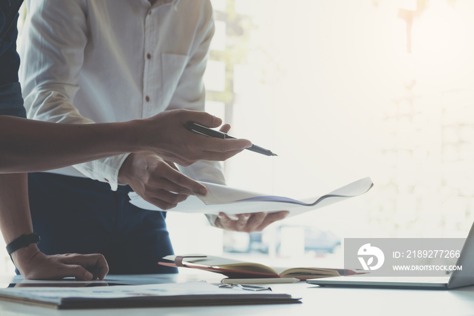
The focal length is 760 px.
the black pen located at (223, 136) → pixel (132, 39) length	34.9cm
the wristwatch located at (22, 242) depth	92.2cm
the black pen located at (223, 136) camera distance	89.5cm
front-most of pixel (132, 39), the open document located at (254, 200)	The open document located at (254, 200)
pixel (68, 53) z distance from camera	106.4cm
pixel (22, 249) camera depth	91.9cm
